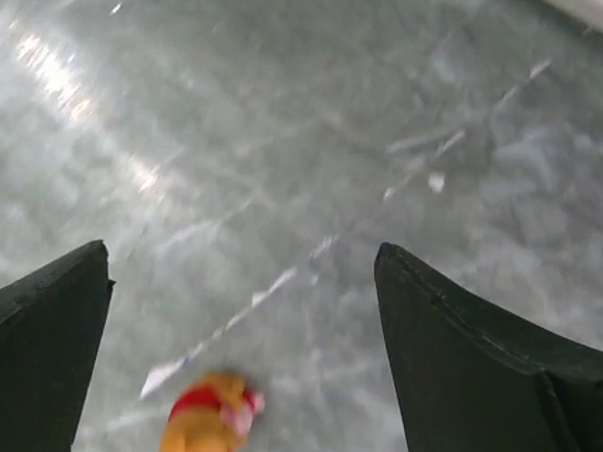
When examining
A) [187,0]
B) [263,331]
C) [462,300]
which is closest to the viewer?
[462,300]

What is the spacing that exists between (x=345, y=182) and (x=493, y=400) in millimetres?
149

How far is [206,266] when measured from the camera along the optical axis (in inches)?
8.92

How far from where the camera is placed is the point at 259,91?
214 mm

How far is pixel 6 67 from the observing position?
21.3 centimetres

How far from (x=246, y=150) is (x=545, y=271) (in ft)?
0.415

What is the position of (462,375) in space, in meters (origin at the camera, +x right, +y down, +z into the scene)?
(0.024, 0.023, 0.088)

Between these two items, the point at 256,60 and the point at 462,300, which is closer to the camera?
the point at 462,300

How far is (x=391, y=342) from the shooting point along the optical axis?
0.441ft

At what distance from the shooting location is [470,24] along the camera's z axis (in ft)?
0.683

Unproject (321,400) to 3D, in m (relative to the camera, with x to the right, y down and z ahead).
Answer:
(0.008, 0.072, 0.236)

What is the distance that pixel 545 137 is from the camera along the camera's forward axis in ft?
0.708

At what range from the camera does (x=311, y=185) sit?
0.220 metres

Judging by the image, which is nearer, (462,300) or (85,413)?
(462,300)

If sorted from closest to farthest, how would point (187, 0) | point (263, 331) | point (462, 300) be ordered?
1. point (462, 300)
2. point (187, 0)
3. point (263, 331)

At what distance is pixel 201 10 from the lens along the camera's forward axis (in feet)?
0.682

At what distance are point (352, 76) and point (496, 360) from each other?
155mm

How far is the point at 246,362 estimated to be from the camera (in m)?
0.234

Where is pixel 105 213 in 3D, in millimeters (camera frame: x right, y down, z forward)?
(-81, -5, 223)

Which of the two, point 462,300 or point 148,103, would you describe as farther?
point 148,103

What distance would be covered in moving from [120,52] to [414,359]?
0.165 m

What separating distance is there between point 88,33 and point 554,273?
207 millimetres
